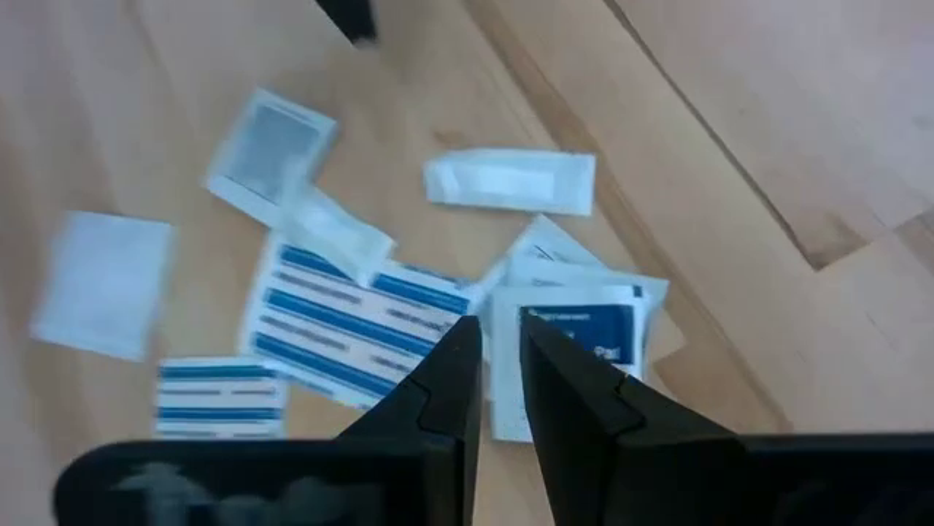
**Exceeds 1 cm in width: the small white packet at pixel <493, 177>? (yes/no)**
yes

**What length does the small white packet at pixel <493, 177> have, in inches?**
2.5

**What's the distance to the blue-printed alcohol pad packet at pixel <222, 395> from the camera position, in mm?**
187

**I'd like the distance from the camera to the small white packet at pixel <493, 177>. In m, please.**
0.174

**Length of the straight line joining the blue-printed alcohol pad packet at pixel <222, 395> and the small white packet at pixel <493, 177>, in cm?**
13.5

